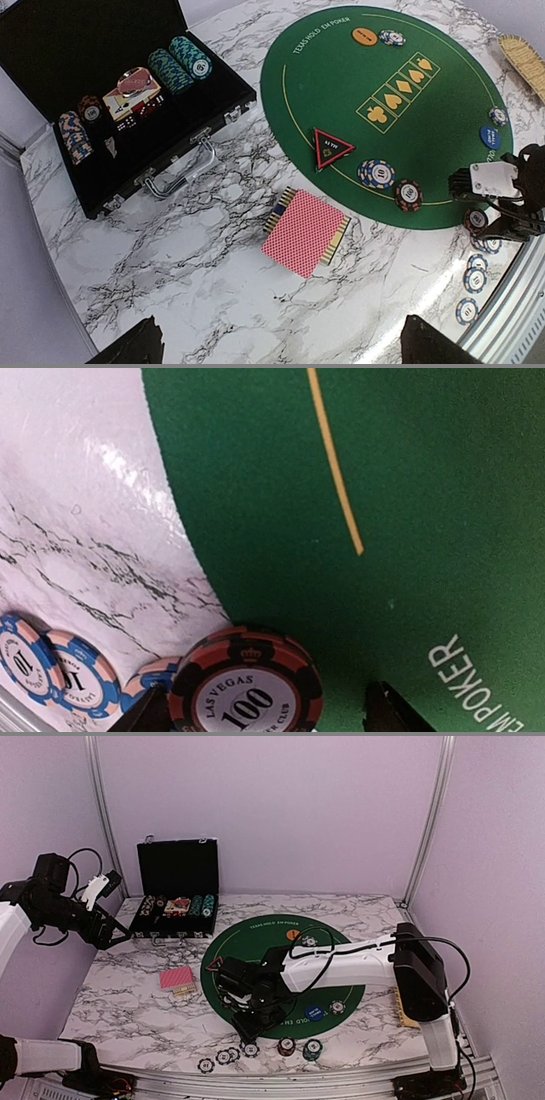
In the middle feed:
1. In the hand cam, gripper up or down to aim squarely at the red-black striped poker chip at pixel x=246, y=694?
Up
